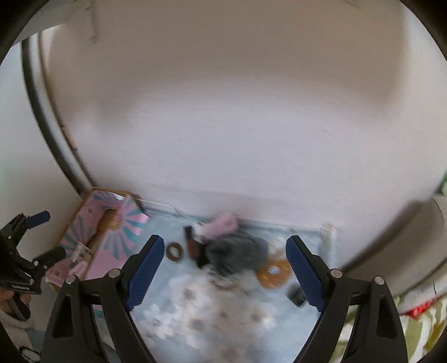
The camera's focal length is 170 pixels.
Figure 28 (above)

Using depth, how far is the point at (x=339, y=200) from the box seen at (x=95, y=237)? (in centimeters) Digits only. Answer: 63.8
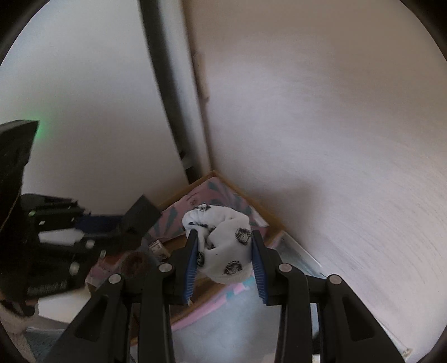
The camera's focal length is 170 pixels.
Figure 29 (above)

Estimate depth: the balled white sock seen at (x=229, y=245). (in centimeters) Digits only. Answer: 10.8
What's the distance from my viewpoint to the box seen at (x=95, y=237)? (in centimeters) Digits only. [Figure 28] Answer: 36.7
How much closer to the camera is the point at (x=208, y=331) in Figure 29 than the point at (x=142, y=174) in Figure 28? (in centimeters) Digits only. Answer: 16.3
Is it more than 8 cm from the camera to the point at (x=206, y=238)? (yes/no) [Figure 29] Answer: yes
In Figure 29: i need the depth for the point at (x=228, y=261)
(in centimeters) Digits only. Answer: 10.8
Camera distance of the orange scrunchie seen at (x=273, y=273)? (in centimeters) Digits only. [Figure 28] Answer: 27.9
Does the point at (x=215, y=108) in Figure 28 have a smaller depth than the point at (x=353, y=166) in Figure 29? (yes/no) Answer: no
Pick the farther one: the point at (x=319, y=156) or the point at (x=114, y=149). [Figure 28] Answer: point at (x=114, y=149)
